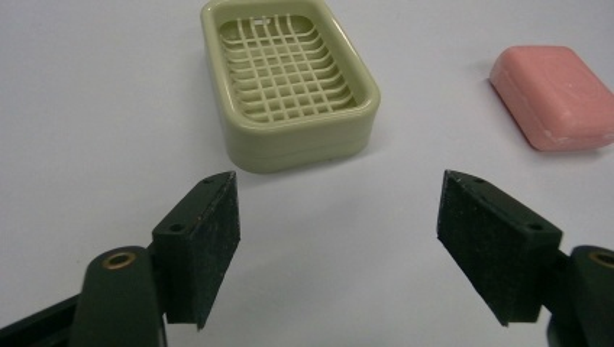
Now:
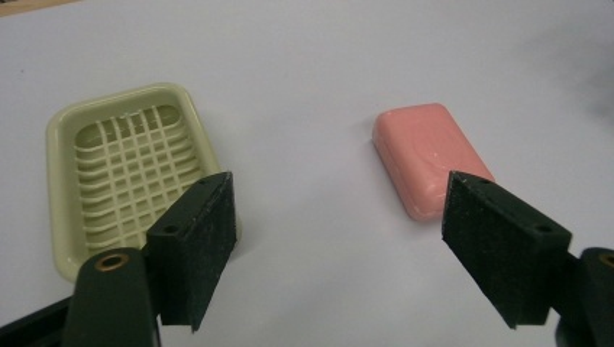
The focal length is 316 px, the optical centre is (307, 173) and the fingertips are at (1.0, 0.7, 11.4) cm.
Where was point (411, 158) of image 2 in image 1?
[544, 86]
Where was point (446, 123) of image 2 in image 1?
[577, 62]
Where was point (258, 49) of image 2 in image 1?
out of view
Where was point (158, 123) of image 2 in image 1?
[291, 31]
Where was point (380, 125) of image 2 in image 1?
[504, 58]
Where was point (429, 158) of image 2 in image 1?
[563, 87]
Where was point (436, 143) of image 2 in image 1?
[569, 77]
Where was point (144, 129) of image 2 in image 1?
[278, 33]
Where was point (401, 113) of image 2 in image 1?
[529, 49]
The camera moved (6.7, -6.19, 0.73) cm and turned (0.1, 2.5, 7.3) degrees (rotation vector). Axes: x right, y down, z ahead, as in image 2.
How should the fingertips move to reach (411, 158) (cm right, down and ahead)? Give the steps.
Match in image 1: (544, 86)
Lens distortion: small
Corrected for the turn = (544, 86) rotated by (-0.1, -2.5, -7.3) degrees = (511, 62)
Shift in x = 511 - 411 = 100 px
Pixels from centre = 511 - 307 = 204 px
Depth = (focal length * move right - pixels from centre * move ahead) / shift = (316 * 6.7 - 204 * 0.73) / 100 = (2117.2 - 148.92) / 100 = 1968.28 / 100 = 19.7 cm
Right of the camera = (x - centre x) * depth / focal length = (411 - 307) * 19.7 / 316 = 6.5 cm
Down from the camera = (y - centre y) * depth / focal length = (158 - 173) * 19.7 / 316 = -0.9 cm
Offset = (right, down, depth) - fingertips = (6.5, -0.9, 19.7) - (1.0, 0.7, 11.4) = (5.5, -1.6, 8.3) cm
Between the fingers? no
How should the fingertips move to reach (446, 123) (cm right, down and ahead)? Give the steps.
Match in image 1: (577, 62)
Lens distortion: small
Corrected for the turn = (577, 62) rotated by (-0.1, -2.5, -7.3) degrees = (538, 35)
Shift in x = 538 - 446 = 92 px
Pixels from centre = 538 - 307 = 231 px
Depth = (focal length * move right - pixels from centre * move ahead) / shift = (316 * 6.7 - 231 * 0.73) / 92 = (2117.2 - 168.63) / 92 = 1948.57 / 92 = 21.2 cm
Right of the camera = (x - centre x) * depth / focal length = (446 - 307) * 21.2 / 316 = 9.3 cm
Down from the camera = (y - centre y) * depth / focal length = (123 - 173) * 21.2 / 316 = -3.4 cm
Offset = (right, down, depth) - fingertips = (9.3, -3.4, 21.2) - (1.0, 0.7, 11.4) = (8.3, -4.1, 9.8) cm
Between the fingers? no
